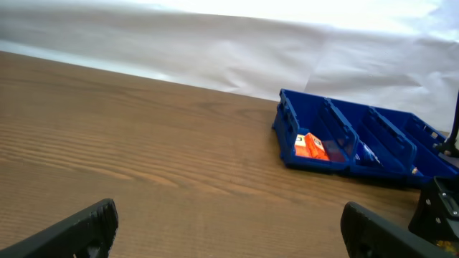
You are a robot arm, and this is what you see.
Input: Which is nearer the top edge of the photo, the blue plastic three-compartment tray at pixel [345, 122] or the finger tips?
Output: The blue plastic three-compartment tray at pixel [345, 122].
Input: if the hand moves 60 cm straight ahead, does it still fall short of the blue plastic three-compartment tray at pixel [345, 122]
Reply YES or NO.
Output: NO.
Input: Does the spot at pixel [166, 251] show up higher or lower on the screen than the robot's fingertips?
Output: Lower.
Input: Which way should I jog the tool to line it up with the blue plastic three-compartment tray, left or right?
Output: right
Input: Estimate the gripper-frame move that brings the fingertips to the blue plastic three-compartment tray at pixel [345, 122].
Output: Right: 18.7 cm, down: 9.2 cm, forward: 30.1 cm.
